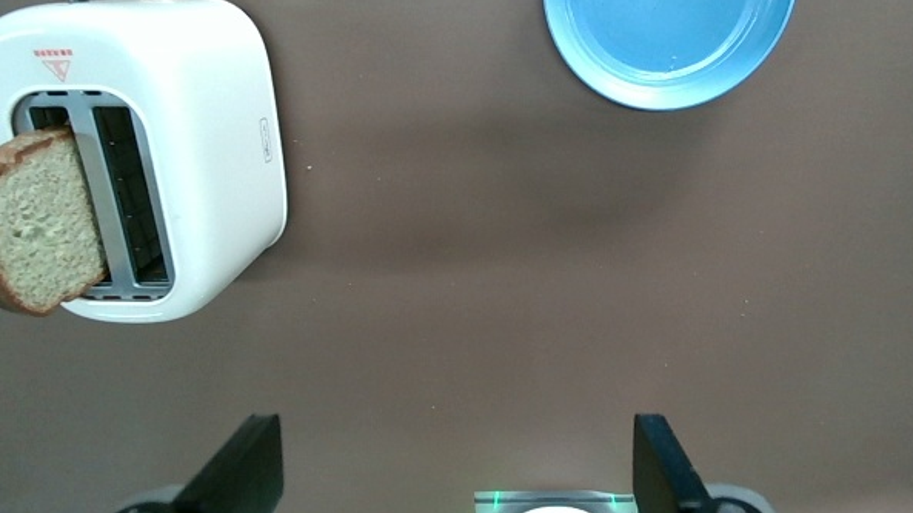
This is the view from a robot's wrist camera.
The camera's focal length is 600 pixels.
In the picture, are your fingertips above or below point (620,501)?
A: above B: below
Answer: A
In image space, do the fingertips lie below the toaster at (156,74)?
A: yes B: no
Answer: A
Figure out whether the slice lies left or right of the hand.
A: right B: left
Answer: B
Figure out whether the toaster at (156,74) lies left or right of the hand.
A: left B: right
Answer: A
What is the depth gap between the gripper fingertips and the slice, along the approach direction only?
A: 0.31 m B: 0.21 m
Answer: B
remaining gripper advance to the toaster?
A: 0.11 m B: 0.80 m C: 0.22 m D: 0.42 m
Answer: C
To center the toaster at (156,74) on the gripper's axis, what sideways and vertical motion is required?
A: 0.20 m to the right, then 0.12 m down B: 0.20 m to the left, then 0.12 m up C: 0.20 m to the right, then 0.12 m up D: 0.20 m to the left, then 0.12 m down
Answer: B
